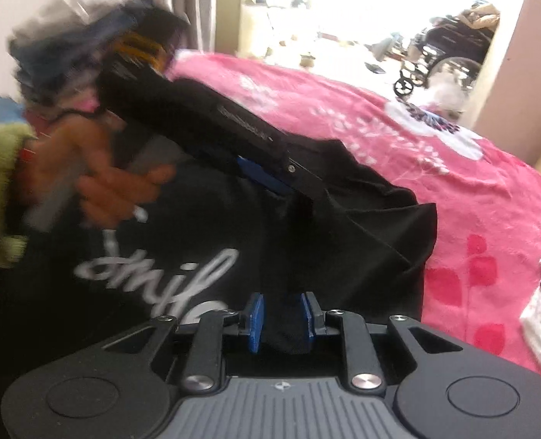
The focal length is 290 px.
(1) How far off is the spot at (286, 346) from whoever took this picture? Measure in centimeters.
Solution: 16
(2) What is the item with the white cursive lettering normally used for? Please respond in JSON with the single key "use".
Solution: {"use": "being worn as clothing"}
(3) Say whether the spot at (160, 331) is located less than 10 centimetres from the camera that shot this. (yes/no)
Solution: yes
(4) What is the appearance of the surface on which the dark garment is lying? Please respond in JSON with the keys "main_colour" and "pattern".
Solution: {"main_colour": "pink", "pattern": "lighter and darker printed shapes"}
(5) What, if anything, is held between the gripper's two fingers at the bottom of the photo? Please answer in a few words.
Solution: Nothing appears to be gripped.
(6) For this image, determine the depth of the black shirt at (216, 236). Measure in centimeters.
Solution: 23
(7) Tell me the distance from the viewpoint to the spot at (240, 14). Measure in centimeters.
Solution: 149
